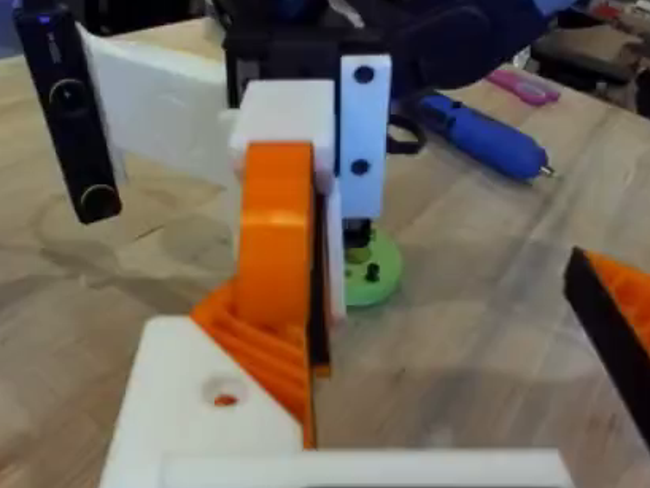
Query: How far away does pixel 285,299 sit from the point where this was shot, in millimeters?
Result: The camera is 134 mm from pixel 285,299.
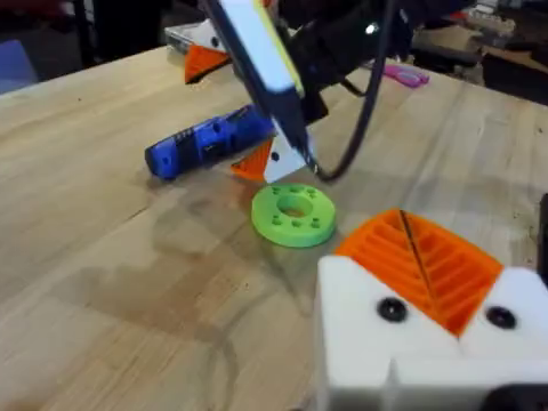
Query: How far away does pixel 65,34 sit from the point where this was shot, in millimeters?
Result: The camera is 3230 mm from pixel 65,34.
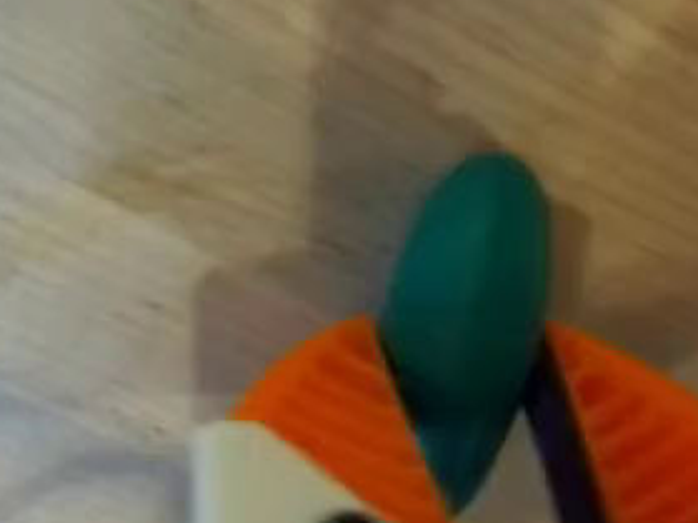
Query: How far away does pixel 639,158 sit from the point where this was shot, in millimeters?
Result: The camera is 204 mm from pixel 639,158.
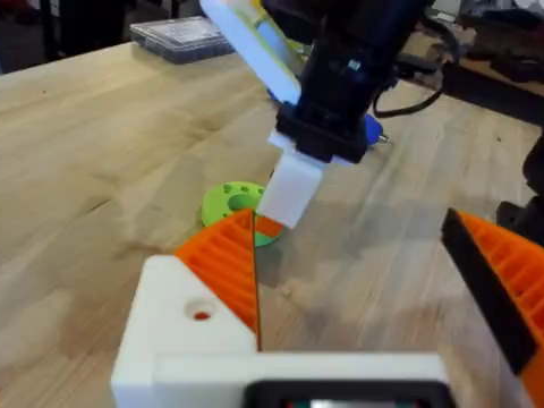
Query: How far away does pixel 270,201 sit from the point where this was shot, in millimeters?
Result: The camera is 331 mm from pixel 270,201.
